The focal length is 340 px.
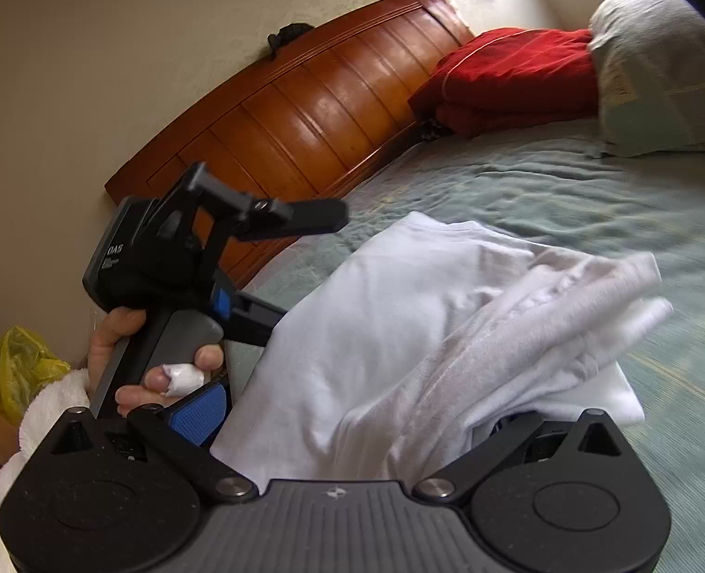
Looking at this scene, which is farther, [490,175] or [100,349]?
[490,175]

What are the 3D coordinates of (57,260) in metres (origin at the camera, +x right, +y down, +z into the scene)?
(-1.021, -0.111, 0.866)

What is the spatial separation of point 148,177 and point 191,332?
94.7 centimetres

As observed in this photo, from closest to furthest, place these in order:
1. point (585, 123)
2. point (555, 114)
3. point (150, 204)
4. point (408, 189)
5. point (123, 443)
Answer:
point (123, 443), point (150, 204), point (585, 123), point (555, 114), point (408, 189)

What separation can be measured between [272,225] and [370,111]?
1.038 m

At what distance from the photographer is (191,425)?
0.095 meters

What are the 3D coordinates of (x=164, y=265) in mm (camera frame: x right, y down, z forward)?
(-110, -14, 181)

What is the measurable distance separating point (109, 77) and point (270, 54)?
58.7 cm

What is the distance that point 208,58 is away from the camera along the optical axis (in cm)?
90.5

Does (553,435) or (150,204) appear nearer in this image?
(553,435)

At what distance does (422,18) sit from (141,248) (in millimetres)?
1425

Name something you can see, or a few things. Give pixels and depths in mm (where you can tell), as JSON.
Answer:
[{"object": "wooden headboard", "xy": [302, 115], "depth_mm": 976}, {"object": "shirt", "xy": [394, 332]}]

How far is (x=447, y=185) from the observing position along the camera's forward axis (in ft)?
2.031

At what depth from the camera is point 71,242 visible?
2.875 feet

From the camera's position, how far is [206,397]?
0.359 feet

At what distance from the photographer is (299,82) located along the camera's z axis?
0.960 meters

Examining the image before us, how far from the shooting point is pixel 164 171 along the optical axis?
0.894 meters

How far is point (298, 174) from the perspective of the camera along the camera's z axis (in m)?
0.999
